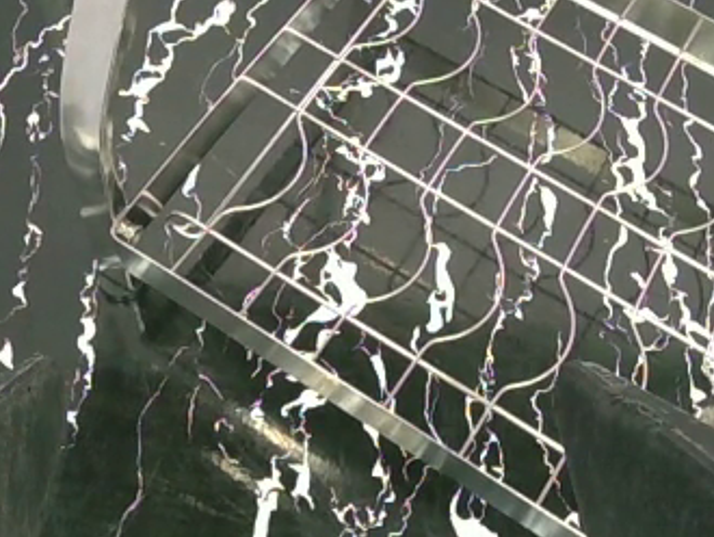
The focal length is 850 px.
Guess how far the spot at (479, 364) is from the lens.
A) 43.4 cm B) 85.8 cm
A
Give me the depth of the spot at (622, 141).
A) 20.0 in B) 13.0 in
A
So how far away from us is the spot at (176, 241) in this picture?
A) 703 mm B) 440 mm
B
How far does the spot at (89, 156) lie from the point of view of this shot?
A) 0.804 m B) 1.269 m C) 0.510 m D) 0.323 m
D
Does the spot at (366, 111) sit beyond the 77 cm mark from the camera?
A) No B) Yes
A
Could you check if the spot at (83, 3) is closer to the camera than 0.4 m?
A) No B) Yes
B
